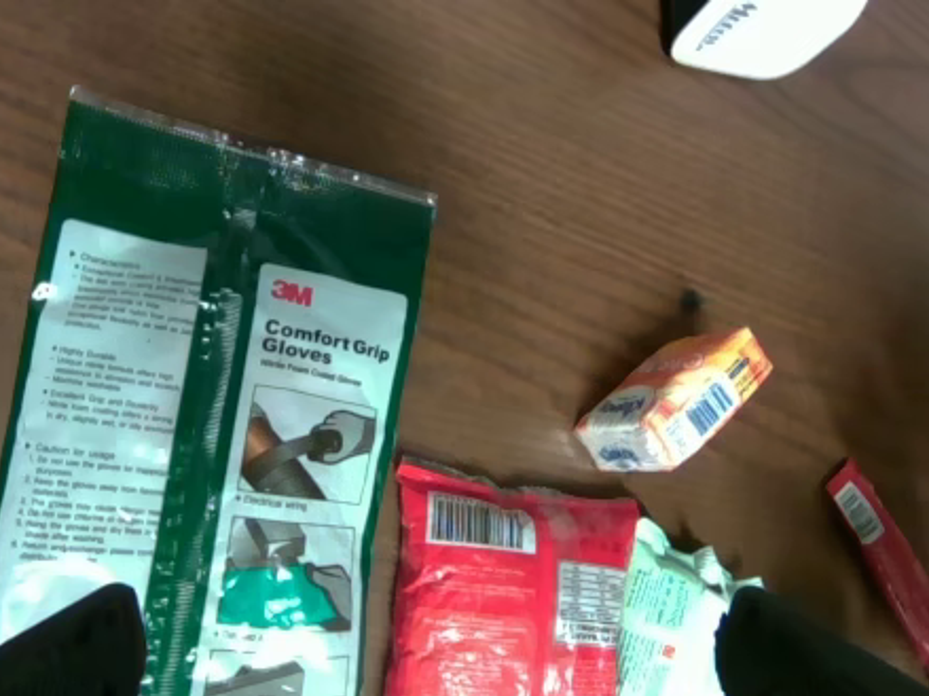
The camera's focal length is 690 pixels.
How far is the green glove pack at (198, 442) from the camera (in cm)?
24.3
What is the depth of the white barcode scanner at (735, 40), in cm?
35.9
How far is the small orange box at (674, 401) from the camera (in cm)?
29.5
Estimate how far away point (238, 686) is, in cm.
24.3
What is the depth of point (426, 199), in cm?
28.9
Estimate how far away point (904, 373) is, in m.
0.409
